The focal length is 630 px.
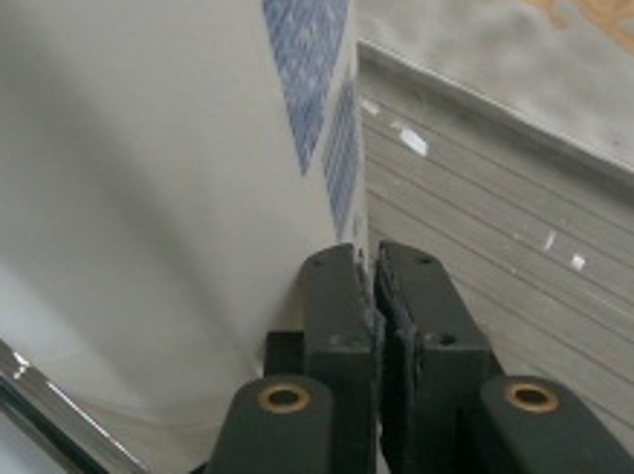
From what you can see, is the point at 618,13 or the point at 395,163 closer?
the point at 618,13

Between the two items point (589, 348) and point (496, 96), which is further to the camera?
point (496, 96)

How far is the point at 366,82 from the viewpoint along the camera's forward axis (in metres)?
0.21

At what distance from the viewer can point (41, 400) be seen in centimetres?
16.4

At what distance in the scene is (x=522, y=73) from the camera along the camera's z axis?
0.615ft

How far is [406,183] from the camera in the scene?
192 mm

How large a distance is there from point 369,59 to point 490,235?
7.8 cm

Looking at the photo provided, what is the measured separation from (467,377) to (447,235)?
0.11 meters

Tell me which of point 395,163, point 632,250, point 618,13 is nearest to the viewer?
point 618,13

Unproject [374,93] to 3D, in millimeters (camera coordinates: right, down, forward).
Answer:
(19, -47, 211)

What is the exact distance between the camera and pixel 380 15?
8.21 inches

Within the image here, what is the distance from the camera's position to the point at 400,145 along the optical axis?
0.20 m

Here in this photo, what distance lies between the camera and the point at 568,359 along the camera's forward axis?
16.0 centimetres

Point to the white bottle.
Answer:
[33, 131]

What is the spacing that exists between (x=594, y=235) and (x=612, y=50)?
5.0cm

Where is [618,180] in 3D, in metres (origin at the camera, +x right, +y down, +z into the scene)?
(0.088, -0.016, 0.186)

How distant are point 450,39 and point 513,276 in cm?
7.6

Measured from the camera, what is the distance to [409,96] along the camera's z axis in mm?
209
